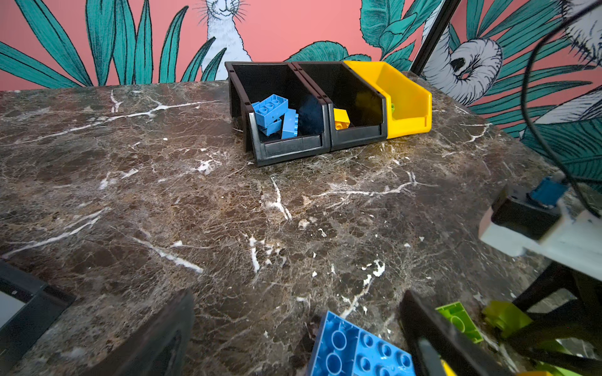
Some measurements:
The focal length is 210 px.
<question>Measure the gap from the fingertips to the blue brick at pixel [270, 108]. Round it. Use a full sentence.</question>
<answer>Measured from the fingertips, the blue brick at pixel [270, 108] is 30cm away.</answer>
<question>Measure the gap from the fingertips to the blue lego at pixel [350, 351]. Round it. Use a full sentence.</question>
<answer>Measured from the fingertips, the blue lego at pixel [350, 351] is 12cm away.</answer>
